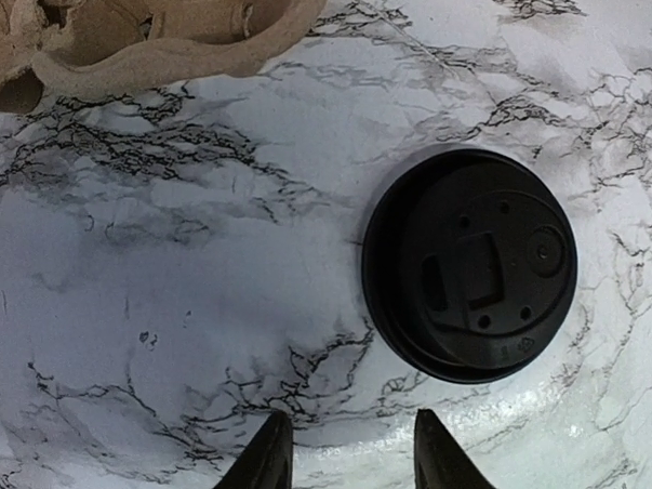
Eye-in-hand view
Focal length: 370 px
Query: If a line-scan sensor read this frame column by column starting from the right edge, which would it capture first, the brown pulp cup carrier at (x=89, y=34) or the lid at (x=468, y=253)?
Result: the lid
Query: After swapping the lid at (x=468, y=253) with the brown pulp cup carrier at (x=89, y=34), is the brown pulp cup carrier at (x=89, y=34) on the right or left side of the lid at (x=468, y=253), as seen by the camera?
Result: right
